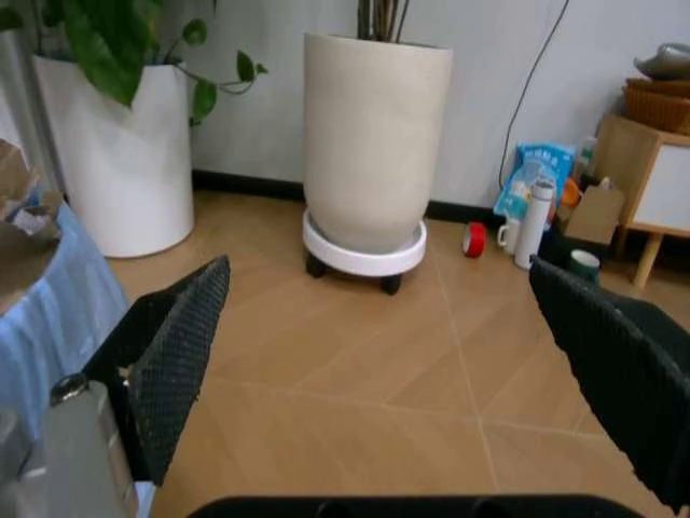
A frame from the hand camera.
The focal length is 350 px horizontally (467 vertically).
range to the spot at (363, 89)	0.82 m
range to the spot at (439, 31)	1.26 m
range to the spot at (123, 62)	0.81 m
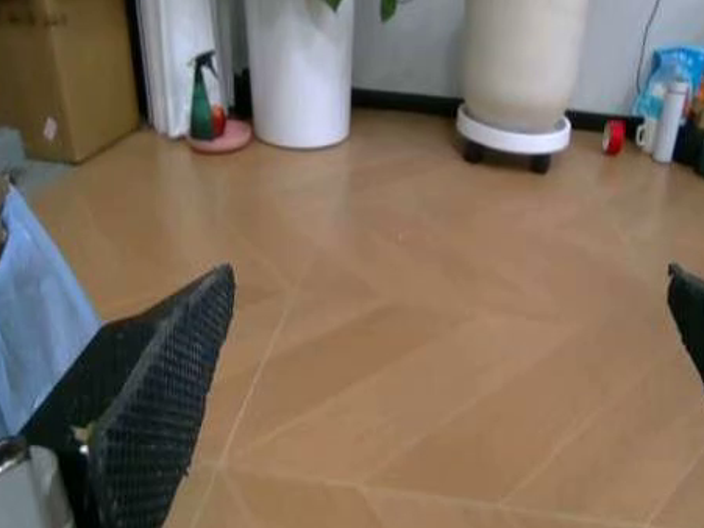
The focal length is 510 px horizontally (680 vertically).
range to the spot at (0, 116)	1.58 m
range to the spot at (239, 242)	1.27 m
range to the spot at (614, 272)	1.19 m
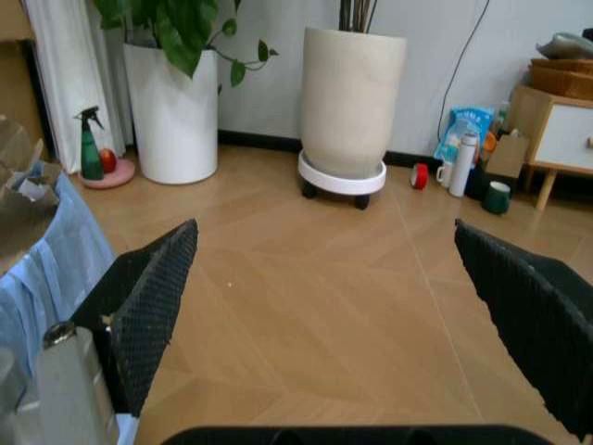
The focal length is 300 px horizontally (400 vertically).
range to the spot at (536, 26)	1.44 m
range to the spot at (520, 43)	1.46 m
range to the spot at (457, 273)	1.01 m
